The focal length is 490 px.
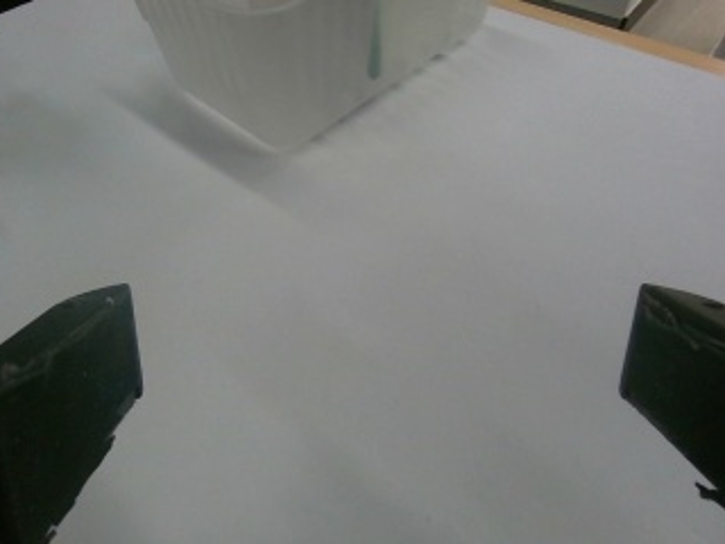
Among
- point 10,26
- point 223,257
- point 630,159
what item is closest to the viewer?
point 223,257

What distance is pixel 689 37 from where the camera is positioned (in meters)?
1.55

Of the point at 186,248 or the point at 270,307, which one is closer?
the point at 270,307

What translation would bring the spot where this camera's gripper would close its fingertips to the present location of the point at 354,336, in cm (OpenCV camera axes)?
(-0.7, 2.3, 11.4)

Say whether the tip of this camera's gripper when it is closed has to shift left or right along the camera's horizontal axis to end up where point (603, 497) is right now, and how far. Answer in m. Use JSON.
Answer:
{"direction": "right", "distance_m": 0.085}

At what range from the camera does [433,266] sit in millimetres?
249

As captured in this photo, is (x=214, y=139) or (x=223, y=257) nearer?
(x=223, y=257)

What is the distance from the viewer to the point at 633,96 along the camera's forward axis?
1.078ft

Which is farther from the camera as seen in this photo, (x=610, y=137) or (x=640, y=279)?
(x=610, y=137)

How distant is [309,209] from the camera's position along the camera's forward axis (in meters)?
0.28

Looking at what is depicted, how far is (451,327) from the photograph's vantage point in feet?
0.75

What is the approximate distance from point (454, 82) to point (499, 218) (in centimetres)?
12.8

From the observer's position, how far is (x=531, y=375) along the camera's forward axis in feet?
0.70

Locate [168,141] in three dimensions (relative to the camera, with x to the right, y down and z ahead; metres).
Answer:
(-0.127, -0.085, 0.315)

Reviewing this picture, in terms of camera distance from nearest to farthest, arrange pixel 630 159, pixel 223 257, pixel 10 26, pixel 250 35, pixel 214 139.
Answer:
1. pixel 250 35
2. pixel 223 257
3. pixel 630 159
4. pixel 214 139
5. pixel 10 26

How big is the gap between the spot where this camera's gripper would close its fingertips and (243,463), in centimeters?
11.8

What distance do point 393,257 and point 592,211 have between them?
110mm

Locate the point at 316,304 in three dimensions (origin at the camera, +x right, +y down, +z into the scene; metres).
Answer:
(-0.023, 0.016, 0.237)

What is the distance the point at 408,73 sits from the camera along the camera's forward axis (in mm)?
341

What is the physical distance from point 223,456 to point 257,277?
0.09m

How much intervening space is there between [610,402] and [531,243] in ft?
0.28

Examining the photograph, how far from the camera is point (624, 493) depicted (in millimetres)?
184

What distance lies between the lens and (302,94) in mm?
270

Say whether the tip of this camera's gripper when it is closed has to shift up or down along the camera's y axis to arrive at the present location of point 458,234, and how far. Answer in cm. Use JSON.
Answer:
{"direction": "up", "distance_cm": 2.6}

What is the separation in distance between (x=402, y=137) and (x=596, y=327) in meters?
0.16

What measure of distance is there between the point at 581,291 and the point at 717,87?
205 mm

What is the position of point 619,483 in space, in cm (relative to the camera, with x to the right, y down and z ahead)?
(9.5, 7.8, 18.6)
